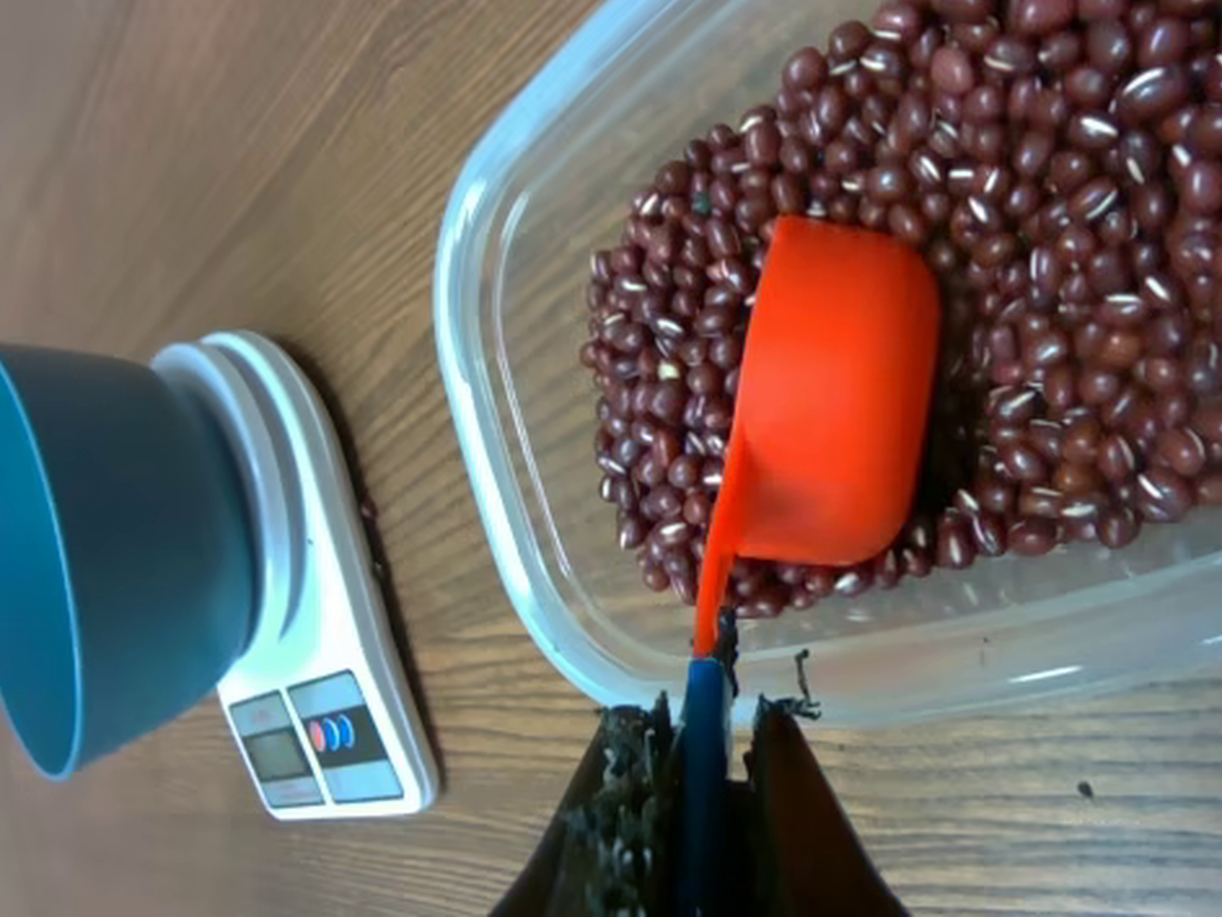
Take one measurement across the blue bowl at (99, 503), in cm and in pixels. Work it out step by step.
Actual size ≈ 13.8 cm
Edges: (67, 352), (142, 730)
Size in pixels = √((142 − 67)² + (730 − 352)²) = 385 px
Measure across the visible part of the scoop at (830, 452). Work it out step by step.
Actual size ≈ 3.0 cm
Edges: (730, 433), (918, 470)
Size in pixels = √((918 − 730)² + (470 − 433)²) = 192 px
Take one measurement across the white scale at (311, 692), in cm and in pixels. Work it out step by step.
Actual size ≈ 21.3 cm
Edges: (209, 337), (353, 816)
Size in pixels = √((353 − 209)² + (816 − 337)²) = 500 px
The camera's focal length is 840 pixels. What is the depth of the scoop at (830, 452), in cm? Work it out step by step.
Distance from the camera = focal length × actual size / size in pixels = 840 × 3.0 / 192 = 13.1 cm
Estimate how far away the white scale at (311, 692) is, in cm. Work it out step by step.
Distance from the camera = focal length × actual size / size in pixels = 840 × 21.3 / 500 = 35.8 cm
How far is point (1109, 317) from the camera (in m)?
0.121
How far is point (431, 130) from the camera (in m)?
0.292
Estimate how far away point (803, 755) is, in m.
0.080
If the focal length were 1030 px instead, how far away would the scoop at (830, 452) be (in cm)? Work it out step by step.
Distance from the camera = focal length × actual size / size in pixels = 1030 × 3.0 / 192 = 16.1 cm
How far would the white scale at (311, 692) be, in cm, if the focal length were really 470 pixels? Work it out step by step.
Distance from the camera = focal length × actual size / size in pixels = 470 × 21.3 / 500 = 20.0 cm
